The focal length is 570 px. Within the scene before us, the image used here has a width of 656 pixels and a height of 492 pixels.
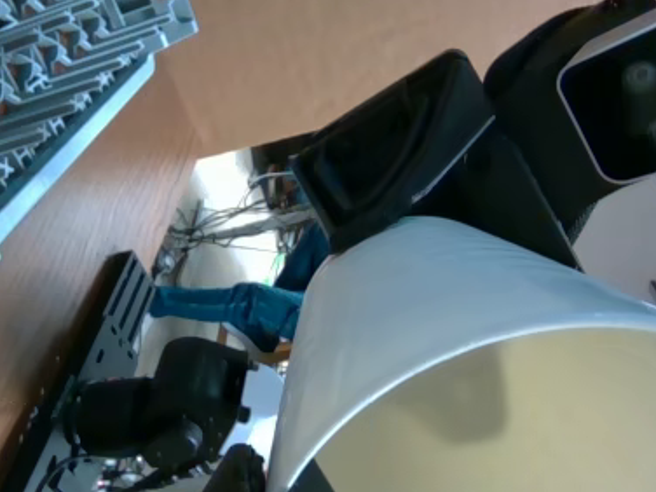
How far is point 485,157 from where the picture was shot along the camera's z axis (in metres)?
0.19

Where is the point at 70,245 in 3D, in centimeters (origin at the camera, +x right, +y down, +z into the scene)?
(-24.9, -0.1, 52.5)

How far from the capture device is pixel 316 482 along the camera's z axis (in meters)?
0.07

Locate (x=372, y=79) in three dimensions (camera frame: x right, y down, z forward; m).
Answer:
(0.061, -0.239, 0.841)

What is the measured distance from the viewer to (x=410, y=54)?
0.82 metres

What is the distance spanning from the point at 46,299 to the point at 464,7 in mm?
638

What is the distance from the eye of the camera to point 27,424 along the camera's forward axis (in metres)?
0.42

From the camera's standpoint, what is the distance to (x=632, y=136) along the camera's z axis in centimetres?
18.6

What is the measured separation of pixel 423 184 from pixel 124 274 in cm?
48.3

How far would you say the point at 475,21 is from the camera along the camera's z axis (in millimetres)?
796

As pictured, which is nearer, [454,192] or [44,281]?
[454,192]

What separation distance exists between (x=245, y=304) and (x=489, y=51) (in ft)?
4.29

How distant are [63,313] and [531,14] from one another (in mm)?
689

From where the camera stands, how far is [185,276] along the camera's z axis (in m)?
2.48

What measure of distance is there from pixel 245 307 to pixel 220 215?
1129mm

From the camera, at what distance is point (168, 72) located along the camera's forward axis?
0.83 metres

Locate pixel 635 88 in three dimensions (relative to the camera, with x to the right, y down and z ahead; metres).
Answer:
(0.090, -0.046, 0.180)

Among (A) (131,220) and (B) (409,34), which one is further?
(B) (409,34)

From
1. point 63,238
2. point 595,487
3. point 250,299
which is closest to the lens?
point 595,487

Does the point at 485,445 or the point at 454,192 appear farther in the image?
the point at 454,192

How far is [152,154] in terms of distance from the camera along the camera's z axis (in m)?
0.73

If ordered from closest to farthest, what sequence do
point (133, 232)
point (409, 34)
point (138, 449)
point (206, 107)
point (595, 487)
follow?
point (595, 487) < point (138, 449) < point (133, 232) < point (409, 34) < point (206, 107)

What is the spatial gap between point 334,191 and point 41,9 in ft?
1.51
